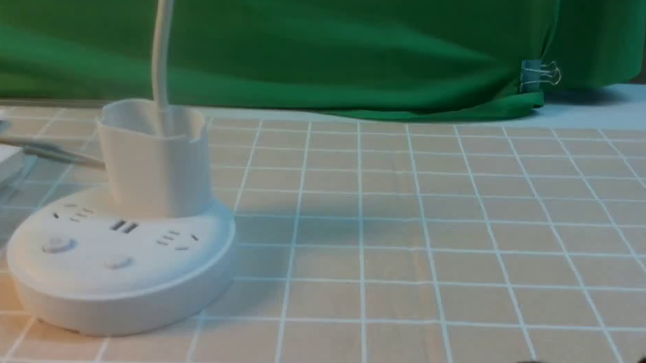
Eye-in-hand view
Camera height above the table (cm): 24.7
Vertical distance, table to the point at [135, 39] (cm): 5.9
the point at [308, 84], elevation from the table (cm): 2.4
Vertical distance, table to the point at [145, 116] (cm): 8.4
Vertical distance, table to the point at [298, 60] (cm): 4.8
